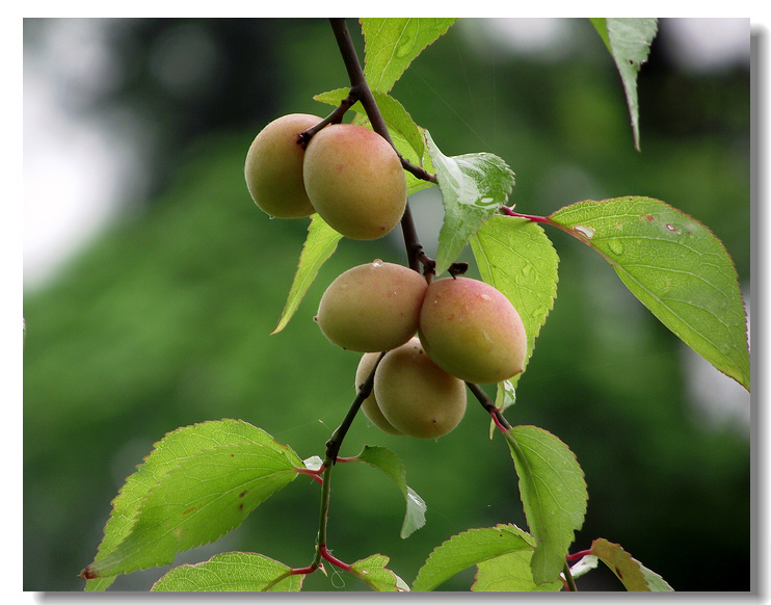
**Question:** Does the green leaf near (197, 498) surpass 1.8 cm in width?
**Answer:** yep

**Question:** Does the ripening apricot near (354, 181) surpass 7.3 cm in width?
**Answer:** nope

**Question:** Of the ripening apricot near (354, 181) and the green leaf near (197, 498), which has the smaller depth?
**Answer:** the ripening apricot

